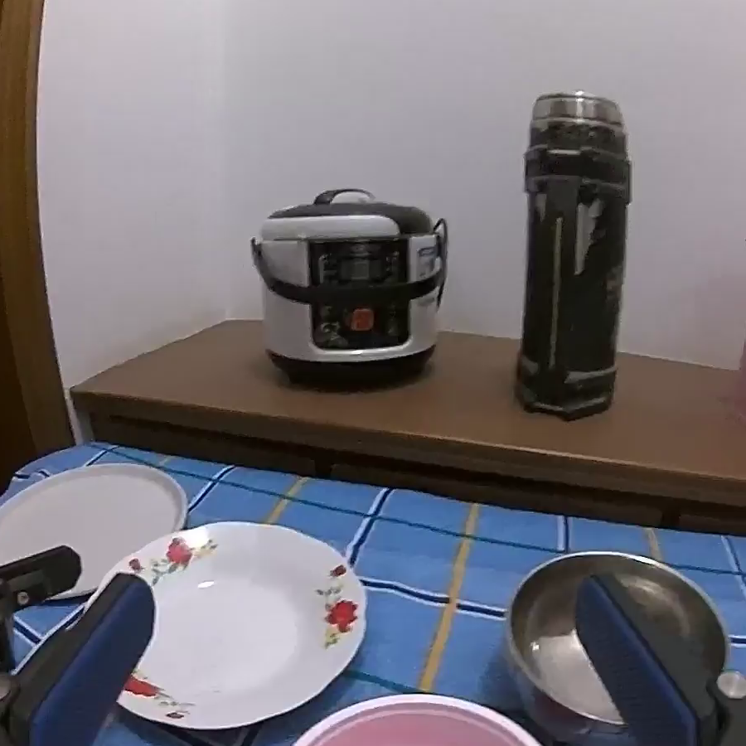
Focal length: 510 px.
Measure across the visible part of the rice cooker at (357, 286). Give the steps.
True size ≈ 20.5 cm
Endpoints: (263, 286), (443, 286)
Size in the image = 443 - 263 = 180 px
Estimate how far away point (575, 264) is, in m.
0.44
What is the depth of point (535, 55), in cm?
59.8
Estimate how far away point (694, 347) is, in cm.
69.6
